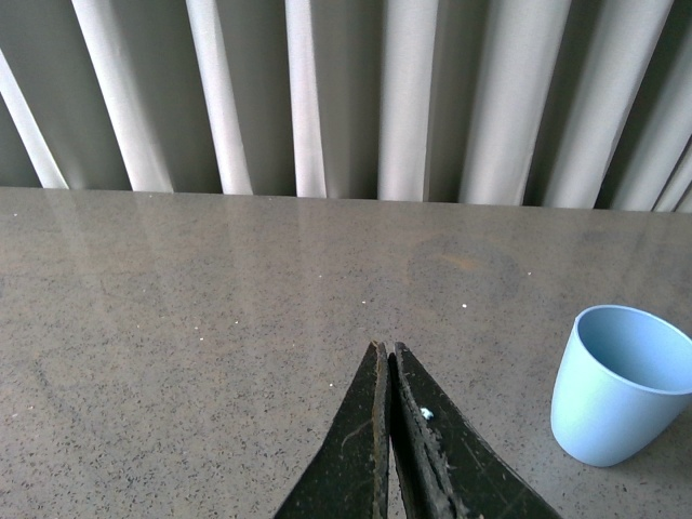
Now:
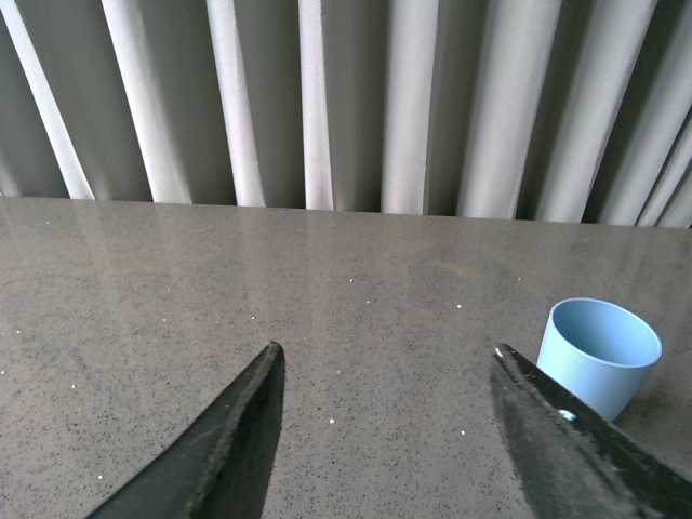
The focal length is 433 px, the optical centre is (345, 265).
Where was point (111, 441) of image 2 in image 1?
[71, 475]
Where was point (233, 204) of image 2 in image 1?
[217, 192]
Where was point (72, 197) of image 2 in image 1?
[44, 186]
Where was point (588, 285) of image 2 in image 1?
[605, 280]
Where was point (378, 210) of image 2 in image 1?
[375, 196]
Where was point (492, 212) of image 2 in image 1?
[498, 197]
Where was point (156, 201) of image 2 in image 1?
[134, 190]
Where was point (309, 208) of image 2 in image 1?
[300, 195]
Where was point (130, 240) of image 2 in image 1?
[105, 234]
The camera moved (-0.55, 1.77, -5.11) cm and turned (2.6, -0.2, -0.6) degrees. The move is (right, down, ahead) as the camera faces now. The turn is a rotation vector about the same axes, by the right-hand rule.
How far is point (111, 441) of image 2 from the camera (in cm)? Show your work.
Same point in image 1: (71, 475)
Lens distortion: small
Without the rotation = (71, 475) rotated by (-2.6, 0.2, 0.6) degrees = (64, 496)
Shift in y = 496 − 441 = 55 px
Pixels from centre = 496 − 265 = 231 px
Depth = (focal length × move down − pixels from centre × move ahead) / shift = (433 × 1.77 − 231 × (-5.11)) / 55 = (766.41 − (-1180.41)) / 55 = 1946.82 / 55 = 35.4 cm
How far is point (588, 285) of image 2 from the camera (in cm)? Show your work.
Same point in image 1: (605, 280)
Lens distortion: small
Without the rotation = (605, 280) rotated by (-2.6, 0.2, 0.6) degrees = (608, 303)
Shift in x = 608 − 588 = 20 px
Pixels from centre = 608 − 345 = 263 px
Depth = (focal length × move right − pixels from centre × move ahead) / shift = (433 × (-0.55) − 263 × (-5.11)) / 20 = (-238.15 − (-1343.93)) / 20 = 1105.78 / 20 = 55.3 cm
